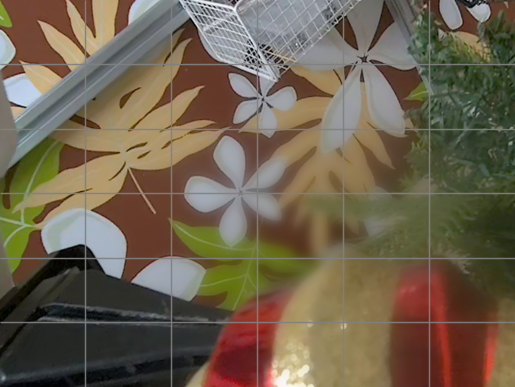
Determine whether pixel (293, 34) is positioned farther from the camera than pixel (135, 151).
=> no
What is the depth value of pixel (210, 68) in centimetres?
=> approx. 69.5 cm
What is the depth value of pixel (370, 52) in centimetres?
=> approx. 77.8 cm
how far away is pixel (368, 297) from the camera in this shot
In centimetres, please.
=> approx. 7.0 cm
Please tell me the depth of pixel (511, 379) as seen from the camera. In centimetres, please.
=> approx. 6.0 cm
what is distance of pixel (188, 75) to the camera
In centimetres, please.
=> approx. 68.7 cm
